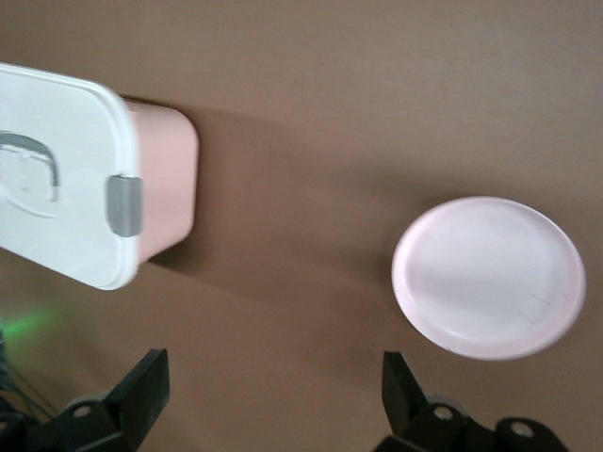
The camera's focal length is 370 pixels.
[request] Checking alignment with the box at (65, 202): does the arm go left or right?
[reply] Left
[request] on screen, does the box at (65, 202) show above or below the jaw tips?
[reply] Above
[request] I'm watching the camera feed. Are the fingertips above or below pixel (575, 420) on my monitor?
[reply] Above
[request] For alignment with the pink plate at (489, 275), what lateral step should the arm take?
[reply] Right: 21.8cm
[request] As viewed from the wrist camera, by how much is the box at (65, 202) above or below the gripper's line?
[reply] Up: 5.9cm
